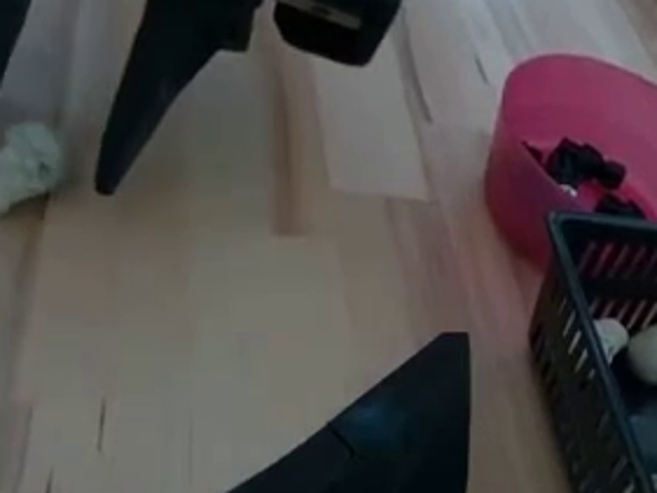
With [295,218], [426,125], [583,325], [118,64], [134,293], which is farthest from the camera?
[426,125]

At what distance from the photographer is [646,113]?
344 mm

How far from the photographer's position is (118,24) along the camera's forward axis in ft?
1.100

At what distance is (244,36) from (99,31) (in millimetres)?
80

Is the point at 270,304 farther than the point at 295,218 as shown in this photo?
No

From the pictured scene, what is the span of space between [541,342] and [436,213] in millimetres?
75

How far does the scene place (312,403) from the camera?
236 mm

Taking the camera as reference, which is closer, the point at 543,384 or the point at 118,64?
the point at 543,384

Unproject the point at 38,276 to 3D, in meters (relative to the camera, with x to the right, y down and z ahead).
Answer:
(-0.082, 0.009, 0.245)

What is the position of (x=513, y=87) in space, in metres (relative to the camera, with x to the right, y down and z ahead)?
(0.078, -0.068, 0.314)

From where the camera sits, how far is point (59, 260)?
0.821ft

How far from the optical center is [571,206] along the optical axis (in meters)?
0.273

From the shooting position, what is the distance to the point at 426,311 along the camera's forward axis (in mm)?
271

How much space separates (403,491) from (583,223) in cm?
19.4

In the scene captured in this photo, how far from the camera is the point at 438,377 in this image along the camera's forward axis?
8.7 cm

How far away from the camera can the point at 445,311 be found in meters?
0.273

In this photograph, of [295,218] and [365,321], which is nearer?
[365,321]

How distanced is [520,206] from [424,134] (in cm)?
6.7

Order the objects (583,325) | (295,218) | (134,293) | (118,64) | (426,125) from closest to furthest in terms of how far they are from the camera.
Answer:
(583,325), (134,293), (295,218), (118,64), (426,125)

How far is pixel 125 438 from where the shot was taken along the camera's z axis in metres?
0.217

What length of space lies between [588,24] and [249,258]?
0.312 metres

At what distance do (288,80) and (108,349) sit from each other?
15.4 centimetres

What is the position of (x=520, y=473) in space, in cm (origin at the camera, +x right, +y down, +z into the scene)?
(6.1, 7.2, 23.6)
